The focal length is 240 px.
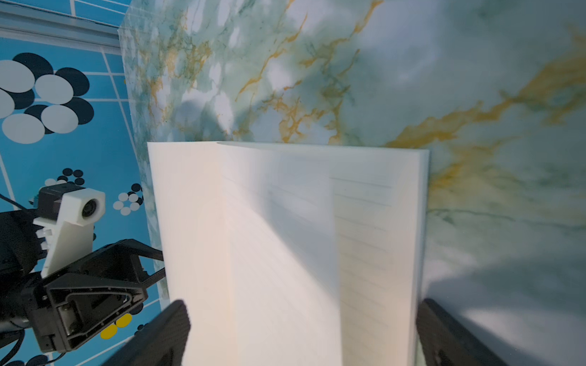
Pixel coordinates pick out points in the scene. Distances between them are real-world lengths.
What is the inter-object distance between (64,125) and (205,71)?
0.423 metres

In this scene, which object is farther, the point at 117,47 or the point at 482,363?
the point at 117,47

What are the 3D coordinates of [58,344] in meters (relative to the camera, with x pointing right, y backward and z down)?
(-0.230, -0.237, 0.147)

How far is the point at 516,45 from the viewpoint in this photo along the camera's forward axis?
69 millimetres

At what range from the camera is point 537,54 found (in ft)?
0.218

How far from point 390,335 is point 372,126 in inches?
3.42

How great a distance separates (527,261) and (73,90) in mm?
635

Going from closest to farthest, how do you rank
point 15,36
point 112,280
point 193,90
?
point 193,90, point 112,280, point 15,36

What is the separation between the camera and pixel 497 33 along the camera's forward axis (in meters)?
0.072

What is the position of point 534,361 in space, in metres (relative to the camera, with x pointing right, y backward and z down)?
(0.076, -0.076, 0.053)

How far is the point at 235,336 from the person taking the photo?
205 millimetres

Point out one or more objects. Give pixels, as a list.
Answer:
- notebook (275, 245)

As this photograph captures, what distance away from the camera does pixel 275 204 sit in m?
0.147

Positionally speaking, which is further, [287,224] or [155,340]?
[287,224]

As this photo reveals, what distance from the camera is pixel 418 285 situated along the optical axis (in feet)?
0.317

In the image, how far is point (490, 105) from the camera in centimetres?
7.5

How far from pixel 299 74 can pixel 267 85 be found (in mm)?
28

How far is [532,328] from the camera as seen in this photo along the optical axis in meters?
0.075
